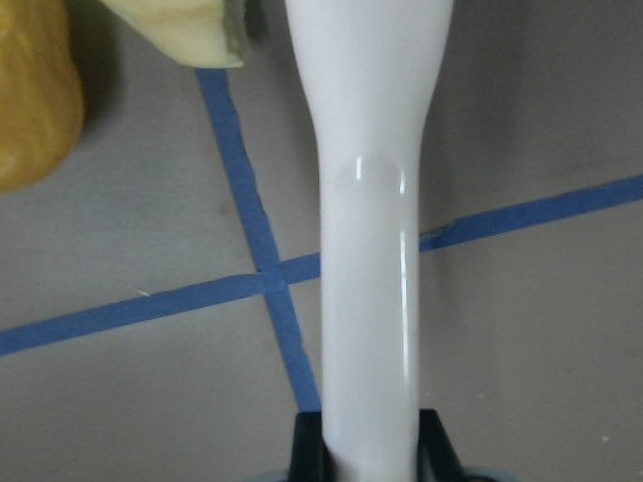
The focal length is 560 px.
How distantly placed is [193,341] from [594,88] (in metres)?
0.170

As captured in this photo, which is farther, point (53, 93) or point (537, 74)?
point (537, 74)

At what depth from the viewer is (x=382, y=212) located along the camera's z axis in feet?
0.418

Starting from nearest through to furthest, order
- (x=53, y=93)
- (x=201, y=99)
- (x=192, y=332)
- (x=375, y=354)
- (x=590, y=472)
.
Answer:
(x=375, y=354) < (x=53, y=93) < (x=201, y=99) < (x=192, y=332) < (x=590, y=472)

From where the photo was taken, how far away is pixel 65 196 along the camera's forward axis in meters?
0.193

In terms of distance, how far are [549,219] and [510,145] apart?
0.108ft

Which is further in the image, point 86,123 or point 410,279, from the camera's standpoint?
point 86,123

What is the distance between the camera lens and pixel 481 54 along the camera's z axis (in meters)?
0.185

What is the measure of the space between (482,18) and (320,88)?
8.3 cm

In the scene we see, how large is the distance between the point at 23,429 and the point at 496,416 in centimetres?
19.4

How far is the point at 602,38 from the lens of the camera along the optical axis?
18.6 centimetres

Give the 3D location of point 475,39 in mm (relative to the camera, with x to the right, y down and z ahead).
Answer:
(50, -66, 183)

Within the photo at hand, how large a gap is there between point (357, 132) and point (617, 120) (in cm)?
11.9

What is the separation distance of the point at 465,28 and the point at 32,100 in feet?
0.433

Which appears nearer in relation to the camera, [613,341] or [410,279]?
[410,279]

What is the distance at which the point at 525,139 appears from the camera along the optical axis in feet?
0.644

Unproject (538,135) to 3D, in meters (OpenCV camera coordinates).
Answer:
(0.076, -0.037, 0.196)

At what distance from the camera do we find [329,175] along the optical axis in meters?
0.132

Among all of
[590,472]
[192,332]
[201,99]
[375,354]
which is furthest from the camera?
[590,472]

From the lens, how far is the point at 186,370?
8.65 inches

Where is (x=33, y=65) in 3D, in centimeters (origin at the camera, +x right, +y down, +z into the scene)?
(-7.6, -4.6, 14.8)

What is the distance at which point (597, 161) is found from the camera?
201mm

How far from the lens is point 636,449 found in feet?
0.818
